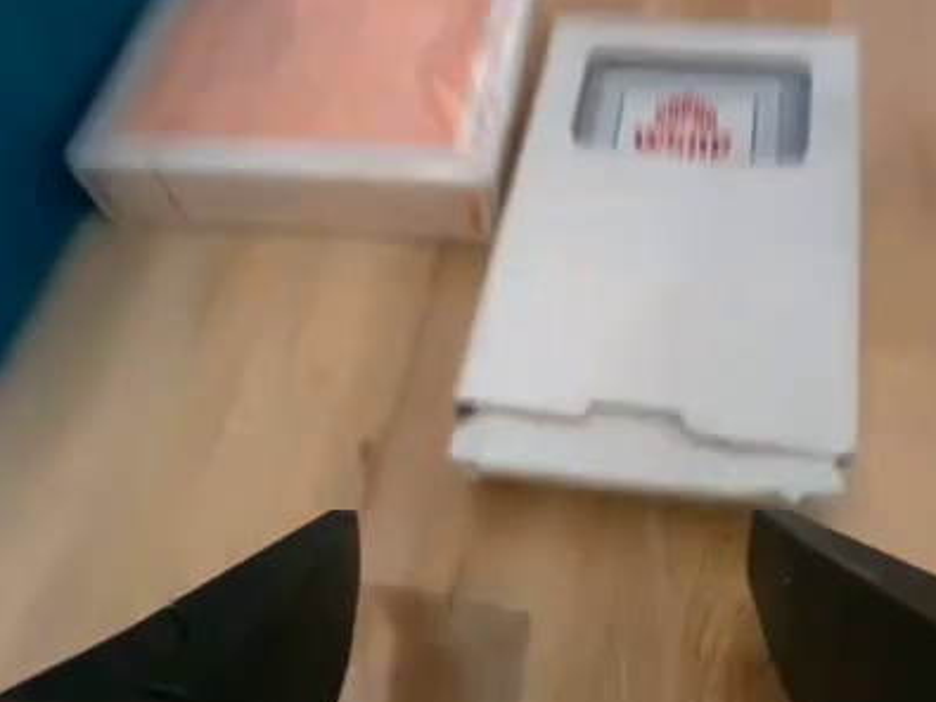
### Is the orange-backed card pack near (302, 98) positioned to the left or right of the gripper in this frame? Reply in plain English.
For the orange-backed card pack near (302, 98), it's left.

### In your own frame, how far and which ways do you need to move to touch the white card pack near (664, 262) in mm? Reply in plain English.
Move 19 millimeters right, 35 millimeters up and 35 millimeters forward.

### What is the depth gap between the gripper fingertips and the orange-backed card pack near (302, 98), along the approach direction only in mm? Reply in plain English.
About 76 millimeters.

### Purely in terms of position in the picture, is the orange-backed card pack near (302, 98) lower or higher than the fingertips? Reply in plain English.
In the picture, the orange-backed card pack near (302, 98) appears higher than the fingertips.

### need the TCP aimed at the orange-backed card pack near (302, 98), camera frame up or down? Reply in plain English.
Up in the wrist-cam view.

